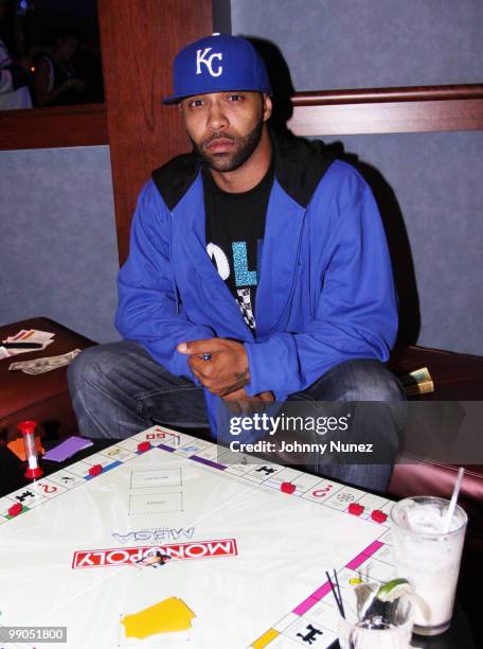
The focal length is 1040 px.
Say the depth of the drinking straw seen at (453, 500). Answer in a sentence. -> The drinking straw seen at (453, 500) lies at roughly 1128 mm from the camera.
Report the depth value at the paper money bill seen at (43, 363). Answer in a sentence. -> The distance from the camera to the paper money bill seen at (43, 363) is 2154 mm.
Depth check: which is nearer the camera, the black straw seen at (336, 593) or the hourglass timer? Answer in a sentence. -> Between the black straw seen at (336, 593) and the hourglass timer, the one that comes first in depth is the black straw.
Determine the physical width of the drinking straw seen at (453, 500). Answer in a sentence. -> A gripper closing on the drinking straw seen at (453, 500) needs an opening of about 6 mm.
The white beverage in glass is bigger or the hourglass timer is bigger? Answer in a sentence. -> Of the white beverage in glass and the hourglass timer, the one you would call bigger is the white beverage in glass.
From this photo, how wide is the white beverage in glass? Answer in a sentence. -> The white beverage in glass is approximately 71 mm in width.
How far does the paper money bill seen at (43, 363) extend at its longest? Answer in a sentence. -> A ruler laid along the paper money bill seen at (43, 363) would read about 150 mm.
